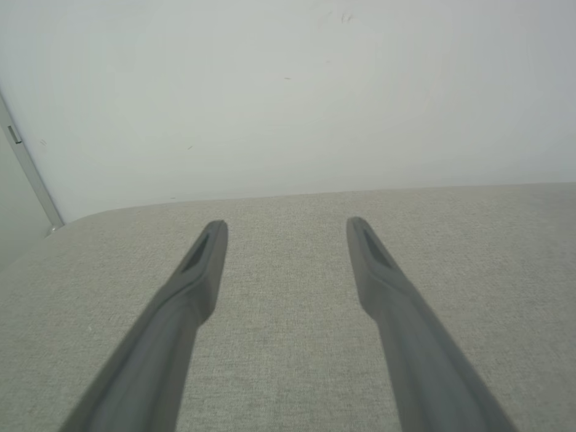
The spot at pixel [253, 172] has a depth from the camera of 65 cm.
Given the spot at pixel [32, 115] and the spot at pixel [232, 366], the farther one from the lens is the spot at pixel [32, 115].
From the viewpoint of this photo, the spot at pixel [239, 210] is 44 cm away.
